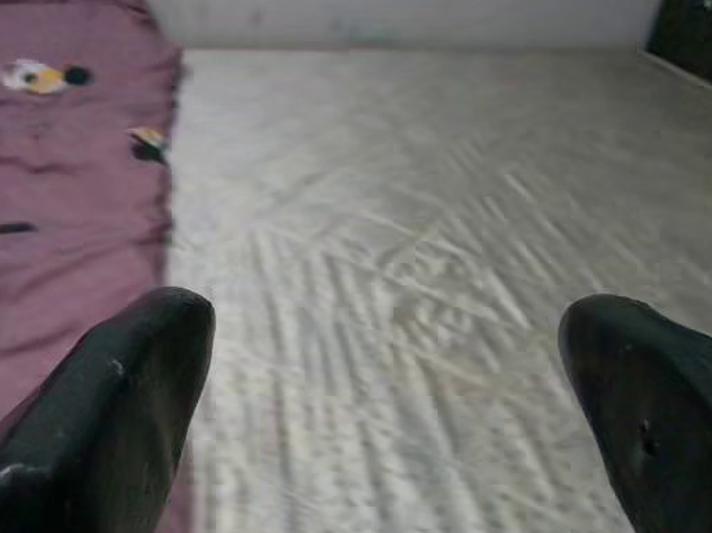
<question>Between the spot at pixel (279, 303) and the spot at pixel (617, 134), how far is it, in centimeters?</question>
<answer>79.0 cm.</answer>
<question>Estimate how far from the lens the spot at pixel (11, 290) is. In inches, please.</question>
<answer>22.6 in.</answer>
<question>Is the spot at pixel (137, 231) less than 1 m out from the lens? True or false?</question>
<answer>True.</answer>
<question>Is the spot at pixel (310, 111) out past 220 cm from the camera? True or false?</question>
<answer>False.</answer>
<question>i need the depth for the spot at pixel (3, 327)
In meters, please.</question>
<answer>0.534 m.</answer>
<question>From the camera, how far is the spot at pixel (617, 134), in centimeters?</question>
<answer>107.4 cm.</answer>
